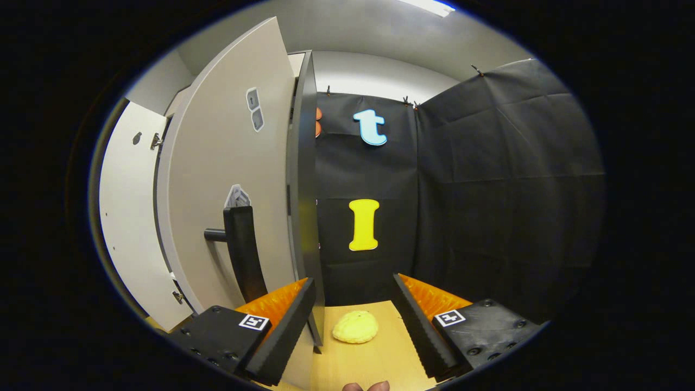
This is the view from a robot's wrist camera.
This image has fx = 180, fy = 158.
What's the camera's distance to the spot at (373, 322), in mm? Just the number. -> 505
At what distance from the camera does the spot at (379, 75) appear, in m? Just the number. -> 1.229
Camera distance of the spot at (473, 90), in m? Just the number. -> 0.556
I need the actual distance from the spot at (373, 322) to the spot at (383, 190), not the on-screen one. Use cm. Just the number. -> 78.3
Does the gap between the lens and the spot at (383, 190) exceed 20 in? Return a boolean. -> True
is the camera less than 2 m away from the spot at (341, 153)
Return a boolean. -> True
